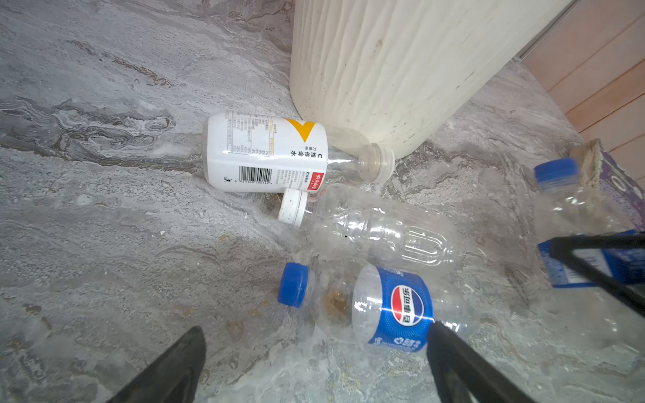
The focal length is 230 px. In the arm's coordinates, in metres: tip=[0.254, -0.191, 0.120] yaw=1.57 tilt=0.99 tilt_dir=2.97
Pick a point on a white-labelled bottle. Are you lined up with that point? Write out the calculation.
White-labelled bottle: pixel (265, 153)
Spot straight below the gripper: (281, 340)
Error right in the picture ≈ -0.029 m
Error up in the picture ≈ 0.127 m
Picture right, in the arm's axes = (cos(yaw), sin(yaw)) = (cos(1.57), sin(1.57)) = (0.001, 1.000)
Picture up, in the arm's axes = (-sin(yaw), cos(yaw)) = (-1.000, 0.001)
Move = error right · picture right + error up · picture up = -0.029 · (0.001, 1.000) + 0.127 · (-1.000, 0.001) = (-0.127, -0.029) m
New position = tip + move = (0.254, -0.191) + (-0.127, -0.029) = (0.127, -0.220) m
Distance to move = √((-0.127)² + (-0.029)²) = 0.130 m
Lined up (within 0.02 m)? 0.130 ≥ 0.02, so no
